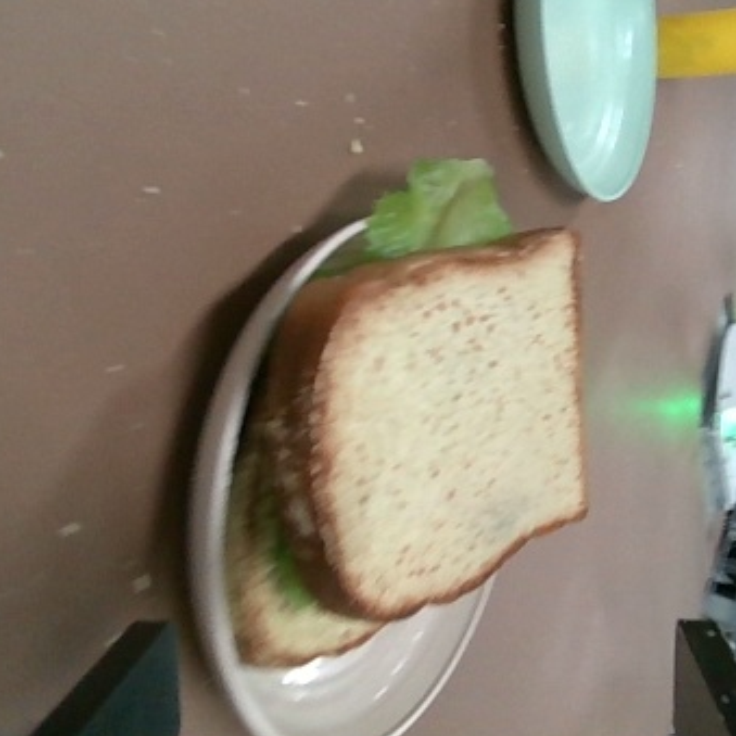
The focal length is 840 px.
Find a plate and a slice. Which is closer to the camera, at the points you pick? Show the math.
Plate: pixel (328, 713), depth: about 30.5 cm
Slice: pixel (424, 374), depth: about 26.6 cm
Compare the depths: 26.6 < 30.5
Closer: slice
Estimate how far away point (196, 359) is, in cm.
26.0
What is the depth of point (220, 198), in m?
0.266
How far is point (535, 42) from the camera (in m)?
0.425
